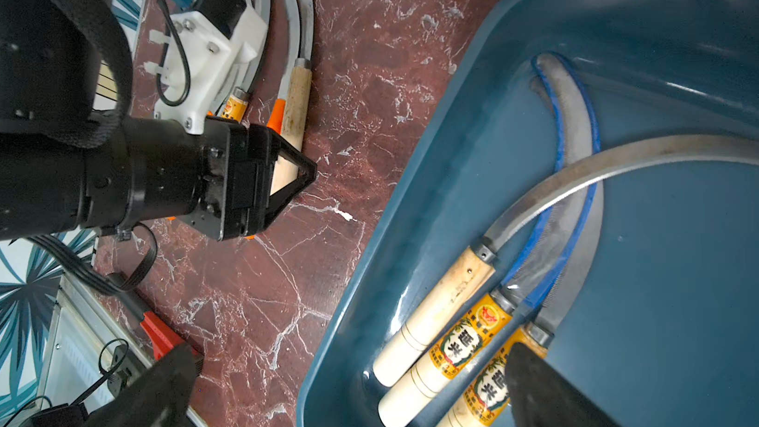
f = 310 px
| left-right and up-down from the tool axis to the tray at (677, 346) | 198 millimetres to the right; 79 millimetres down |
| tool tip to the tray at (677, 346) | 223 millimetres |
